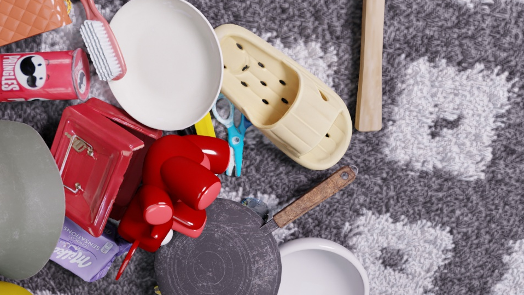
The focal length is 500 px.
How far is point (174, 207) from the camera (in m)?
0.633
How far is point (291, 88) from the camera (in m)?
0.642
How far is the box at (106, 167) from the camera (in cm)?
72.9
